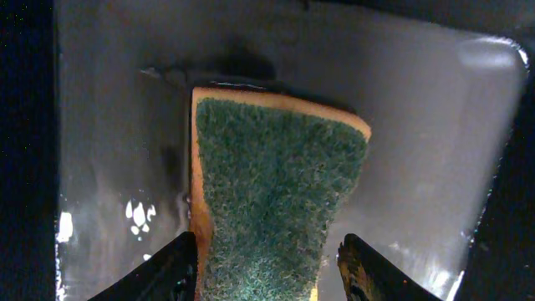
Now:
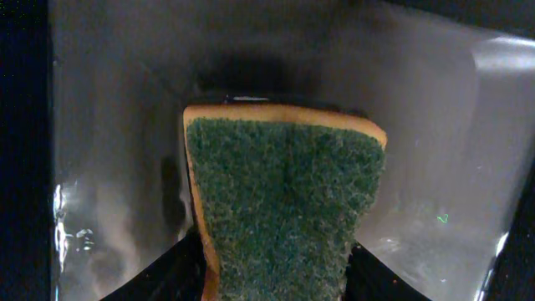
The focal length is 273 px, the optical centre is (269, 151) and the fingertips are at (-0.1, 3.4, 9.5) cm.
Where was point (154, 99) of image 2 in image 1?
[150, 93]
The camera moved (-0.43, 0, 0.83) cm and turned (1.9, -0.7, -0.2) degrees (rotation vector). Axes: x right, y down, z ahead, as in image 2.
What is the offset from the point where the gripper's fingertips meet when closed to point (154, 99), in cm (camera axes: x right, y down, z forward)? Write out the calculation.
Match in image 1: (150, 93)
Lens distortion: small
With the camera's turn undone = (150, 93) rotated by (-1.9, 0.7, 0.2) degrees = (155, 102)
Parallax in y = 102 − 99 = 3 px, too small to triangulate
Depth by eye ≈ 8.7 cm
Right of the camera = (x − centre x) × depth / focal length = (154 − 269) × 8.7 / 273 = -3.7 cm
Down from the camera = (y − centre y) × depth / focal length = (99 − 151) × 8.7 / 273 = -1.7 cm
Offset = (right, down, depth) − fingertips = (-3.7, -1.7, 8.7) − (-0.1, 3.4, 9.5) = (-3.6, -5.1, -0.8) cm
Would the fingertips close on that exact spot? no
